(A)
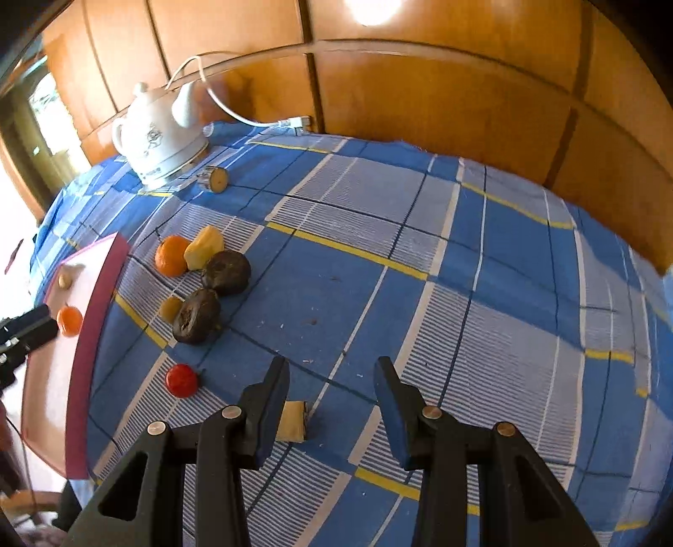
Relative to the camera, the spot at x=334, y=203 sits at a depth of 26.2 centimeters.
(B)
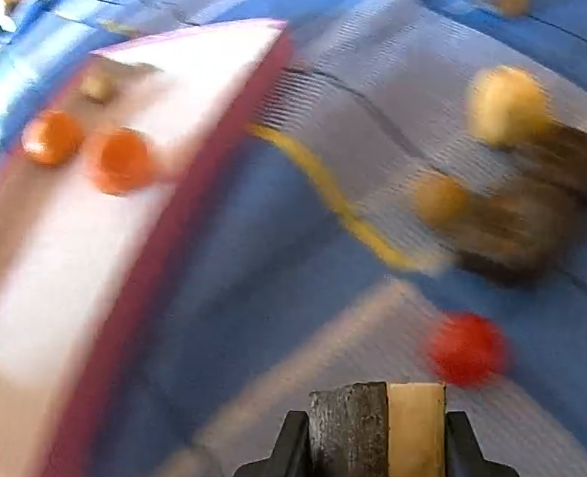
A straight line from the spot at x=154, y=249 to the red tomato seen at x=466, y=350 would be 13.8 centimeters long.
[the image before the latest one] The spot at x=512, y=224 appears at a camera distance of 22.8 centimeters.
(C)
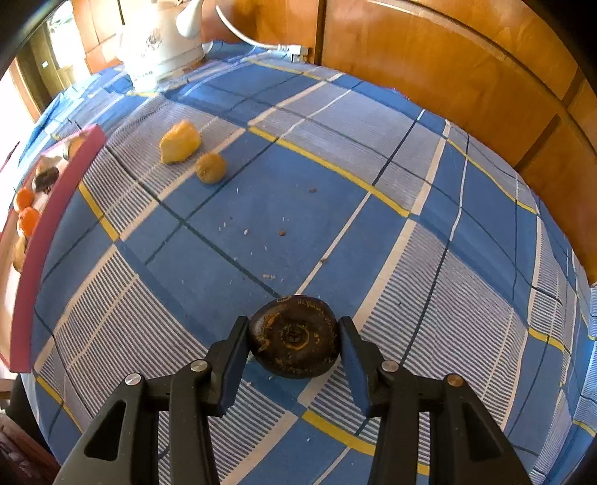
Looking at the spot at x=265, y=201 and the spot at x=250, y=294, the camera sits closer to the spot at x=250, y=294.
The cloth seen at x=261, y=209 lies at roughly 15.8 centimeters from the camera.
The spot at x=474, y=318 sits 13.1 centimeters from the camera.
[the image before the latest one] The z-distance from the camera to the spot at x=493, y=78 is 21.3 centimeters.
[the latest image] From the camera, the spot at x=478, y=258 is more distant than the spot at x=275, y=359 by 4.8 centimeters.
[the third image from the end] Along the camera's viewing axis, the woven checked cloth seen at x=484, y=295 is 19.0 centimeters out.
